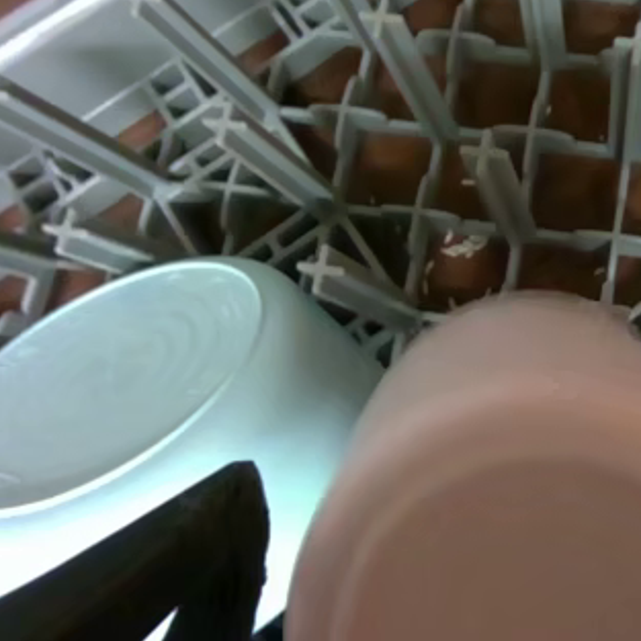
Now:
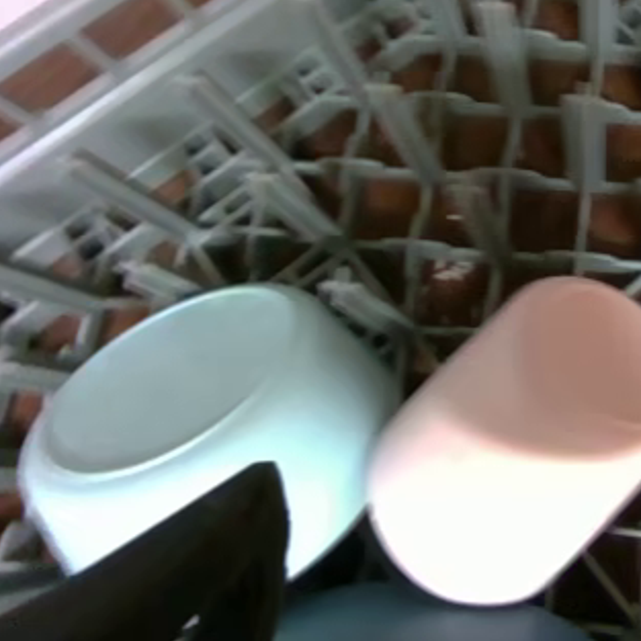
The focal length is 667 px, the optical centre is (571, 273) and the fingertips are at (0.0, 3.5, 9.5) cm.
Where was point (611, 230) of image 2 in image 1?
out of view
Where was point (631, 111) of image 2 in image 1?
out of view
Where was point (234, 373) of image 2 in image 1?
[180, 379]
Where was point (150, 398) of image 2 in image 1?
[75, 402]
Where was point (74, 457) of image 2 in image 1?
out of view
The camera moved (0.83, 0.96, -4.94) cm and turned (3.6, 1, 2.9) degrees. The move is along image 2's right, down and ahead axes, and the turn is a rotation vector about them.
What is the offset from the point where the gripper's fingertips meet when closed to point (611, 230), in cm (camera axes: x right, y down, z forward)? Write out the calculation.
Same point in image 1: out of view, so can't triangulate
Depth ~ 32.0 cm
Right of the camera = (x - centre x) * depth / focal length = (611 - 571) * 32.0 / 667 = 1.9 cm
Down from the camera = (y - centre y) * depth / focal length = (230 - 273) * 32.0 / 667 = -2.1 cm
Offset = (right, down, depth) - fingertips = (1.9, -2.1, 32.0) - (0.0, 3.5, 9.5) = (1.9, -5.6, 22.5) cm
Would closing now pinch that exact spot? no
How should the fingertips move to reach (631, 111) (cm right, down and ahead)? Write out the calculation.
Same point in image 1: out of view, so can't triangulate
Depth ~ 32.8 cm
Right of the camera = (x - centre x) * depth / focal length = (631 - 571) * 32.8 / 667 = 3.0 cm
Down from the camera = (y - centre y) * depth / focal length = (111 - 273) * 32.8 / 667 = -8.0 cm
Offset = (right, down, depth) - fingertips = (3.0, -8.0, 32.8) - (0.0, 3.5, 9.5) = (3.0, -11.5, 23.3) cm
Would closing now pinch that exact spot? no
